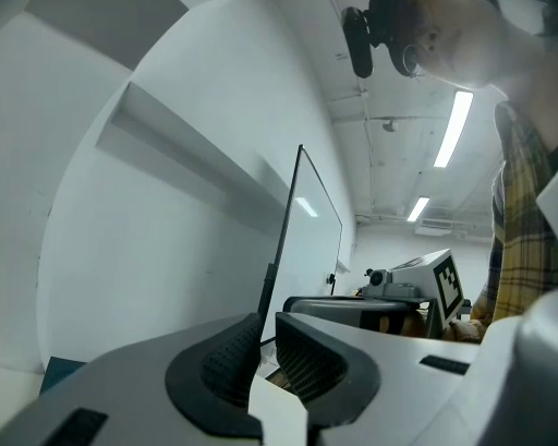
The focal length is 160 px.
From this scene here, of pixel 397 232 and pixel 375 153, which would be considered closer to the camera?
pixel 375 153

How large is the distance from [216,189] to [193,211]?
14.9 cm

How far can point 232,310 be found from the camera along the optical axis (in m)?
0.804

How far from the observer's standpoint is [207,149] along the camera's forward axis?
0.534 metres

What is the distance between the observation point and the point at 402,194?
2991 millimetres

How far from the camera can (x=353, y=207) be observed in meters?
3.823

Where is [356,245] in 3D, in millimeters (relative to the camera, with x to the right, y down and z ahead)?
(2193, 620, 4405)

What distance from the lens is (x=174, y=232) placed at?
0.544m

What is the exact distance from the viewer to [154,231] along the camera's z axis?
0.477 metres

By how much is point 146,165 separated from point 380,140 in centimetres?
254.1

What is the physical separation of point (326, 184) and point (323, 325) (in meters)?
1.754

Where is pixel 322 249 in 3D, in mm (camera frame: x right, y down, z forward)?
(288, 172, 1075)

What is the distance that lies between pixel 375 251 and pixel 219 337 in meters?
4.946

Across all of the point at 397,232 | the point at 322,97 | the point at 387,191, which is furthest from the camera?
the point at 397,232

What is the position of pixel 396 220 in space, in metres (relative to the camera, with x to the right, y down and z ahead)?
(3.080, -0.096, 3.897)

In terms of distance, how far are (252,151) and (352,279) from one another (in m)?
4.461

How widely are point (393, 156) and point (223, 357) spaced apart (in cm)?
296.4

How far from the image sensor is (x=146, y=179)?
44.5 centimetres

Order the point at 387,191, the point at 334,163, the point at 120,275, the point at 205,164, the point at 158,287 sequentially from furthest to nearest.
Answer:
the point at 387,191 > the point at 334,163 > the point at 205,164 > the point at 158,287 > the point at 120,275

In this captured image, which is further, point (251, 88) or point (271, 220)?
point (271, 220)

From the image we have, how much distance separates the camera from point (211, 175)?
0.670m

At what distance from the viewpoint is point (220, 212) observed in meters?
0.726

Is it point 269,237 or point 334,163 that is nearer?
point 269,237
